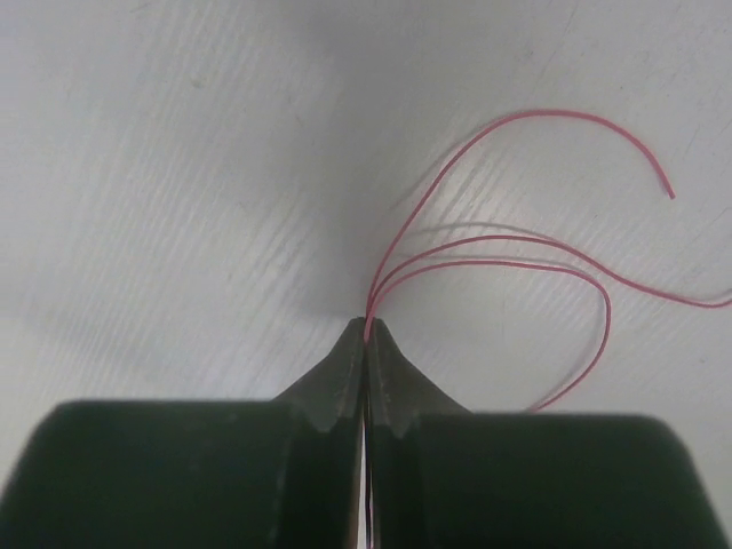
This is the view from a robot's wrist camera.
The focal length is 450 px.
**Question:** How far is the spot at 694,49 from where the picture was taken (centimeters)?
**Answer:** 12.6 cm

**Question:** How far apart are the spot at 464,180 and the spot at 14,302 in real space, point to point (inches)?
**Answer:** 6.2 in

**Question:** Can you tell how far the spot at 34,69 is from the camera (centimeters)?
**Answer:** 12.4 cm

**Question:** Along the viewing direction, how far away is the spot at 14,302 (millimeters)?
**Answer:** 152 mm

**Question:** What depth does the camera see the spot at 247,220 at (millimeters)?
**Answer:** 143 mm

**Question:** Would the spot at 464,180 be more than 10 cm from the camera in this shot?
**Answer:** yes

